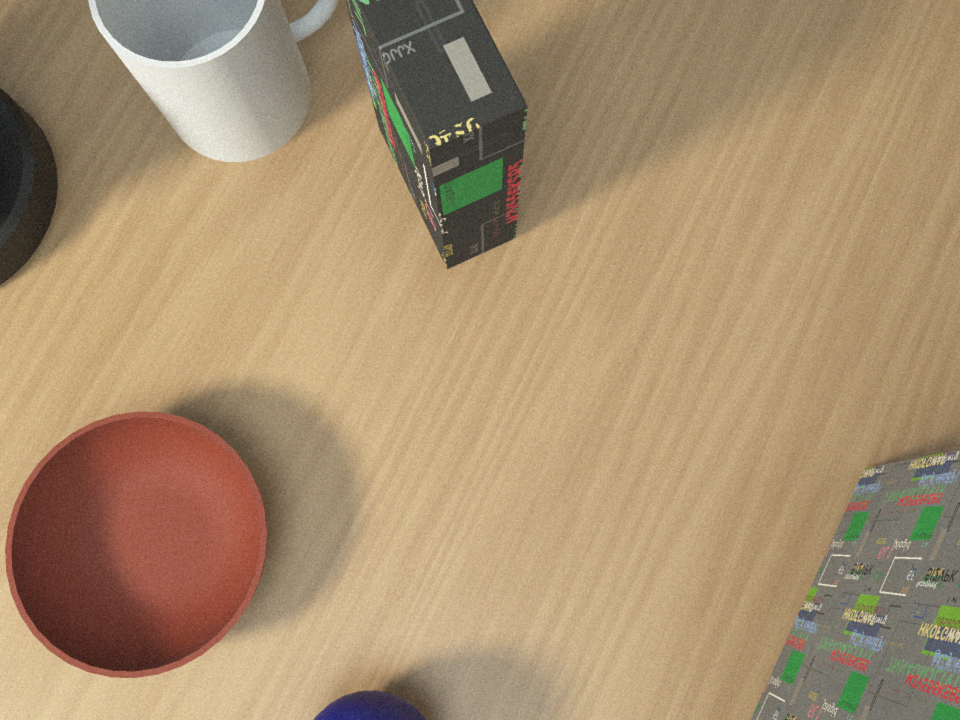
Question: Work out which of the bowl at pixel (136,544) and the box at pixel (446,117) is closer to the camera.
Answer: the box

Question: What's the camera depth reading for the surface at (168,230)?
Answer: 20.4 inches

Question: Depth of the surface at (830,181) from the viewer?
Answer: 20.5 inches

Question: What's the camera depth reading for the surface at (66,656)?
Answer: 17.3 inches

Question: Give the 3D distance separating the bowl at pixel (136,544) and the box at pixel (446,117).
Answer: 11.0 inches

